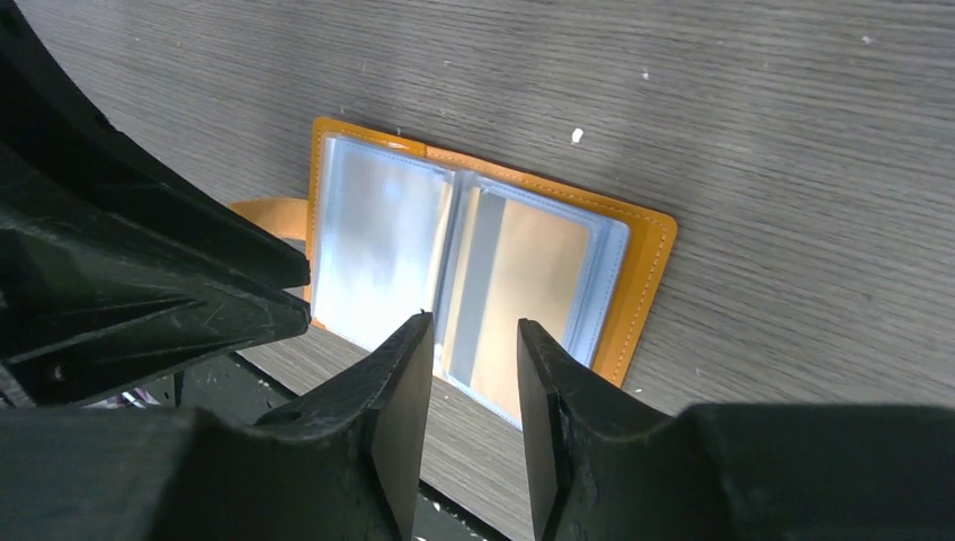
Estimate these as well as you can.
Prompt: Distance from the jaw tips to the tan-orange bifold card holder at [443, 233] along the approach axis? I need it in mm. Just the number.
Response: 56

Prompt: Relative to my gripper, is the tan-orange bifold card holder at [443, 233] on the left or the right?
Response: left

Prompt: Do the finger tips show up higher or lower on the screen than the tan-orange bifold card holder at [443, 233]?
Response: lower

